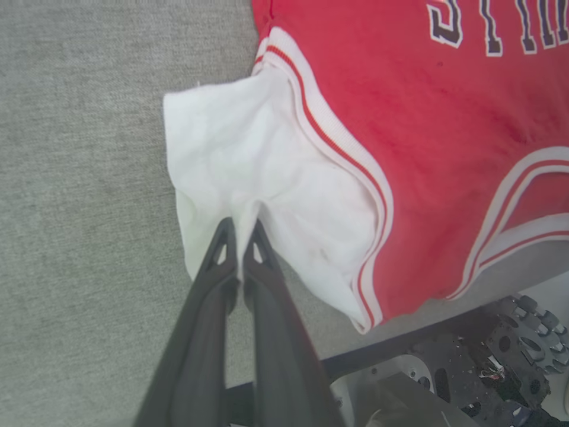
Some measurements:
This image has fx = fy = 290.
Tell me the distance from the viewpoint to the spot at [147, 224]. ~5.0 in.
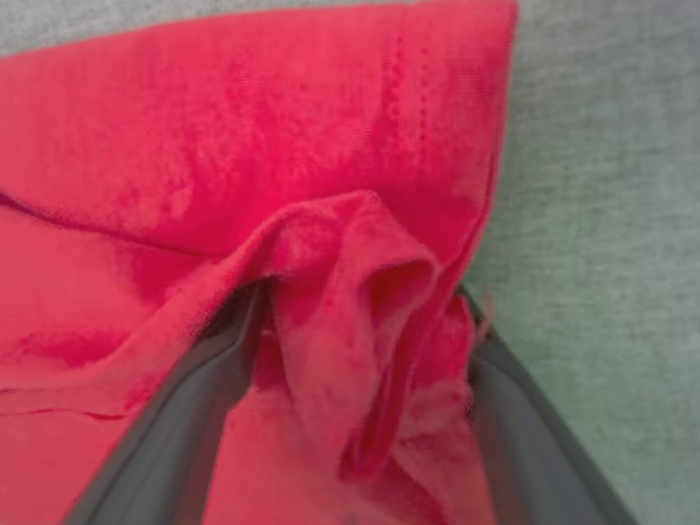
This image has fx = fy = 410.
Tell me the distance from the viewpoint to the spot at [172, 422]. ~2.7 in.
